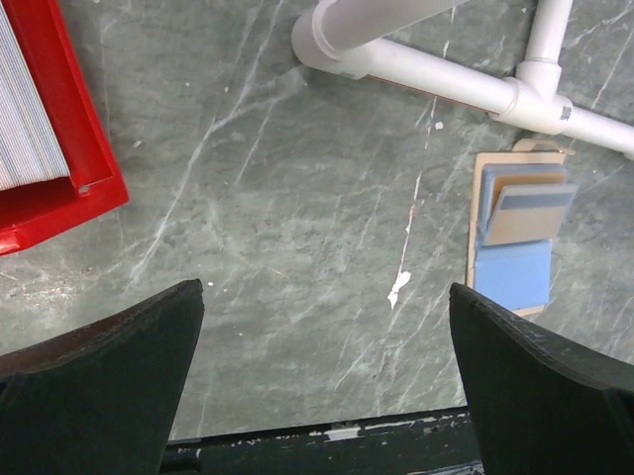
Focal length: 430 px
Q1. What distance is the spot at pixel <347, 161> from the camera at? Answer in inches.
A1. 12.1 inches

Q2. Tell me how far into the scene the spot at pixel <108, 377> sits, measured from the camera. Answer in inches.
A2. 3.6 inches

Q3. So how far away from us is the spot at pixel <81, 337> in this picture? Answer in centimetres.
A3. 9.6 centimetres

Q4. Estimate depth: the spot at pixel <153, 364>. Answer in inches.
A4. 4.4 inches

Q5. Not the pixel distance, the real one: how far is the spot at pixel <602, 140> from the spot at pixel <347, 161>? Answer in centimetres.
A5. 25.4 centimetres

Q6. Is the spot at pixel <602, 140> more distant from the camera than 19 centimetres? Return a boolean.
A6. True

